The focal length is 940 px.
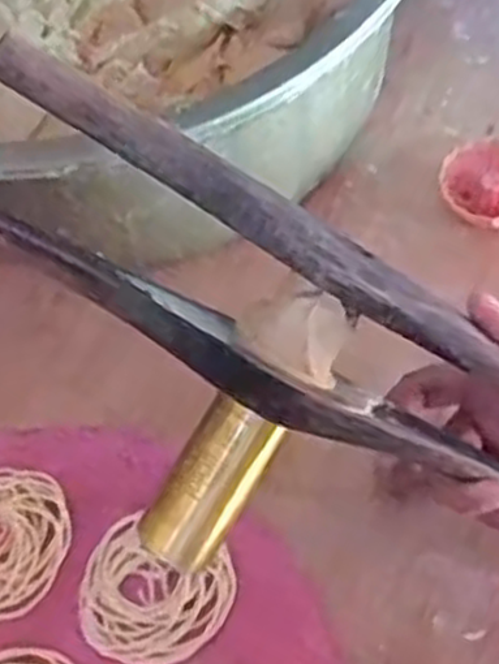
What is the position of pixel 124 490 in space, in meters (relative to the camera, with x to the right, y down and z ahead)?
(-0.067, 0.084, 0.524)

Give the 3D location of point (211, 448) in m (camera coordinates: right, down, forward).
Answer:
(-0.015, 0.046, 0.386)

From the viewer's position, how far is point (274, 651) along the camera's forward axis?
0.478 meters

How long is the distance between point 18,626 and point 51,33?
1.184 ft

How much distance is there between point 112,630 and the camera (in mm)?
491

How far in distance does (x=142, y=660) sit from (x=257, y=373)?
0.197m

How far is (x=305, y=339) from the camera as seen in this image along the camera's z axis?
14.74 inches

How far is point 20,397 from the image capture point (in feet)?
1.888

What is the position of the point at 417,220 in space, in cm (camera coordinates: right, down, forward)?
(10.5, -7.1, 58.3)

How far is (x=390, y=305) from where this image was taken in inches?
13.98

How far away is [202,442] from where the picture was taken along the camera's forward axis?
0.390 m

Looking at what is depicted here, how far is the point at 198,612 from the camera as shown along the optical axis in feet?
1.611

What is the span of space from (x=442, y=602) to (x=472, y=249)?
0.212 meters

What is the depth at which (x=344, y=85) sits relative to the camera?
526mm

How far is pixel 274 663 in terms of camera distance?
1.558ft

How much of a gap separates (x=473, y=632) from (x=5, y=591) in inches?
9.36
